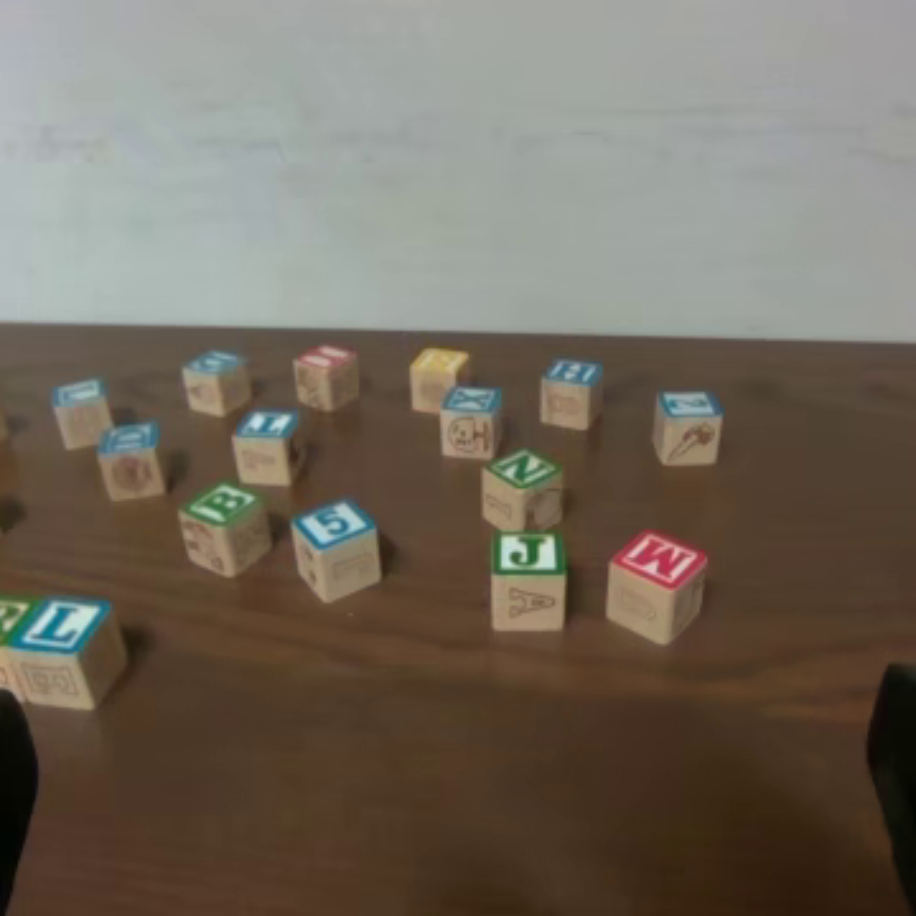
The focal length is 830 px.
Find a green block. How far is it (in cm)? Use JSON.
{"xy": [527, 550], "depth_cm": 34.7}
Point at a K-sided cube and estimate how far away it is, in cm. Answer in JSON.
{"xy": [657, 568], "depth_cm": 33.5}
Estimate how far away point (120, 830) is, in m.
0.28
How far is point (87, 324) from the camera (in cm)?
67.2
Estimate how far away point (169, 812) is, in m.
0.28
